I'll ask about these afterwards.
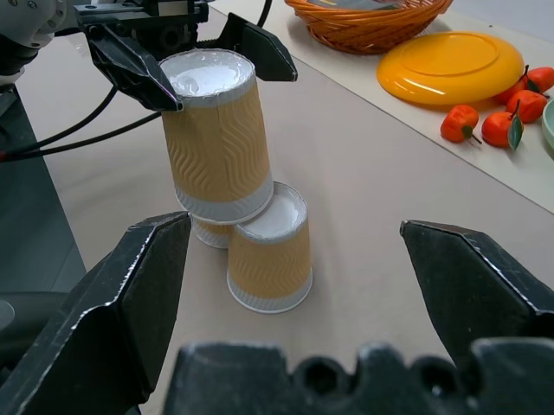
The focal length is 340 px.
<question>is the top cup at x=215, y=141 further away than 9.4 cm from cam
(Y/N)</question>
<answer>Y.</answer>
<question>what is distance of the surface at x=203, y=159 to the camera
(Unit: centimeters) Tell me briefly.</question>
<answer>Close to 19.3 cm.</answer>
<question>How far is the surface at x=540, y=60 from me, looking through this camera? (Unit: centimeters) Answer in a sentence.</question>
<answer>That's 55.3 cm.</answer>
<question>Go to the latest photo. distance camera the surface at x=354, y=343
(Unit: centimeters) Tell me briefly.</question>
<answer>25.1 cm from the camera.</answer>
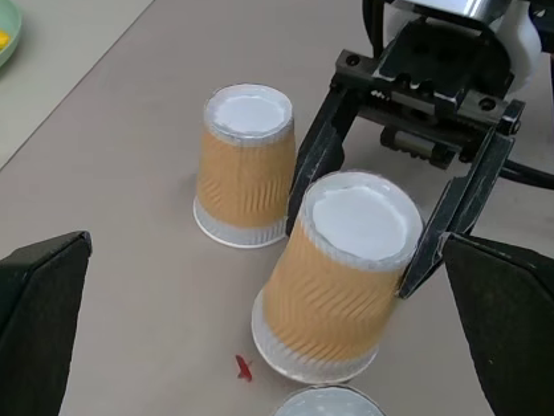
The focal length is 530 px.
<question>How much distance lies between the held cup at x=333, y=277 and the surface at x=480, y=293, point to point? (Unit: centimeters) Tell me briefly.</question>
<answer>Estimated: 12.7 cm.</answer>
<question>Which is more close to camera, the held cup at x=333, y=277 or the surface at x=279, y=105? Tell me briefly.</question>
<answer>Looks like the held cup at x=333, y=277.</answer>
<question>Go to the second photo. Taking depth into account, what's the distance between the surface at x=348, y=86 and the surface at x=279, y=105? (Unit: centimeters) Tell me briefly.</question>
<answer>Somewhere around 5.3 cm.</answer>
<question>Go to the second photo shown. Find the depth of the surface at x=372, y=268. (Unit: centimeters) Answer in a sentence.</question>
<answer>The surface at x=372, y=268 sits about 21.3 cm away.</answer>
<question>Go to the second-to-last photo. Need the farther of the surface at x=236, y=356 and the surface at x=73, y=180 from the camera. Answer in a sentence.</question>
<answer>The surface at x=73, y=180 is farther.</answer>
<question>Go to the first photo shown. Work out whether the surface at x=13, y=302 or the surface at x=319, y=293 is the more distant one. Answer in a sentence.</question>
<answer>The surface at x=13, y=302 is the farther one.</answer>
